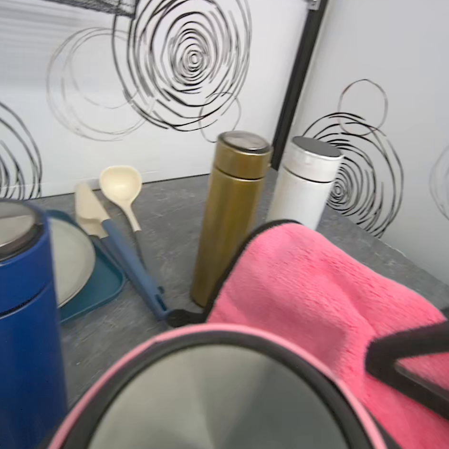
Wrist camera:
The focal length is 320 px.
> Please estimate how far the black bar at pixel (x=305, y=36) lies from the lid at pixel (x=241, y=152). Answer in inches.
It comes to 24.0 inches.
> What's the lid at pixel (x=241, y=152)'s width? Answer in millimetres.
Maybe 58 millimetres.
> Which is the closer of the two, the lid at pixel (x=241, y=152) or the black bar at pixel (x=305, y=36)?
The nearer one is the lid.
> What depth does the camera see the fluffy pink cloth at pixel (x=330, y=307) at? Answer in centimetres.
Around 18.1 centimetres.
